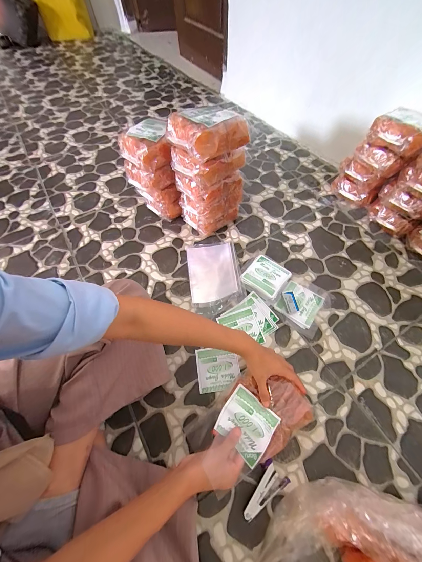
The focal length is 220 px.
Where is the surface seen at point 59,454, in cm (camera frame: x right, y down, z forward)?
(-23.4, 26.8, 34.5)

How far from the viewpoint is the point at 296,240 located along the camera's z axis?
26.04 inches

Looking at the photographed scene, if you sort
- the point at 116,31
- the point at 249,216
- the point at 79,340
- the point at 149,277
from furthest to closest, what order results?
the point at 116,31 > the point at 249,216 > the point at 149,277 > the point at 79,340

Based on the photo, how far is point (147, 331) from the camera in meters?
0.312

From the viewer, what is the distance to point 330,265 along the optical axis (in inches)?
24.12

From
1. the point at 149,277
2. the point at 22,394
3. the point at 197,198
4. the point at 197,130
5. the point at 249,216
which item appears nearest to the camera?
the point at 22,394

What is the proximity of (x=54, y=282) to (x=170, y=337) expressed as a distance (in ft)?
0.538

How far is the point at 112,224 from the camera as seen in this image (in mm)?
697

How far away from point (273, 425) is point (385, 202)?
64.4 cm

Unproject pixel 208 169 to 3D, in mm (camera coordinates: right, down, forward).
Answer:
(-5, -238, 477)

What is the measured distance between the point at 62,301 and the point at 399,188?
77.6 cm

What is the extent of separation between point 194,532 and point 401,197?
84.4cm

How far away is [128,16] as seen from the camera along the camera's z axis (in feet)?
3.835

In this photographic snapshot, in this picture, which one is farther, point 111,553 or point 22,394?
point 22,394

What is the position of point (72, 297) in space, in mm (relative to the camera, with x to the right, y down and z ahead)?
(-143, 17, 231)

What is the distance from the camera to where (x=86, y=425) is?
0.366 m

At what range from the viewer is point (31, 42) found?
106.9cm

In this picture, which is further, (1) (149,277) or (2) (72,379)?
(1) (149,277)

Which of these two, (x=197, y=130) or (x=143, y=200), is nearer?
(x=197, y=130)

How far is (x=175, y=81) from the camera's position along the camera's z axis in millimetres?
1151

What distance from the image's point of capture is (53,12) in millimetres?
1039

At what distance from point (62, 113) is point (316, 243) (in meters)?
1.136

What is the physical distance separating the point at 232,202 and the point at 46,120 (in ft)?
2.925
